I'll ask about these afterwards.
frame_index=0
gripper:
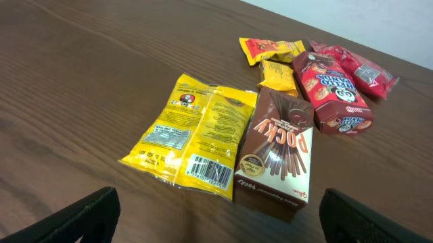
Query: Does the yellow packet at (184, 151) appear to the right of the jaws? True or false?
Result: false
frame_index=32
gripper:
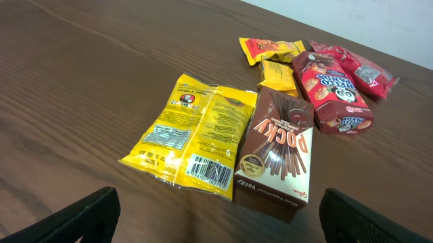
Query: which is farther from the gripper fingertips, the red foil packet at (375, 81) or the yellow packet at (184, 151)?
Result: red foil packet
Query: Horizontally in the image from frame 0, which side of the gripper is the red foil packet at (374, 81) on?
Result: right
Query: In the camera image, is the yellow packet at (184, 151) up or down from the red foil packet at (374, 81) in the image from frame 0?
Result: down
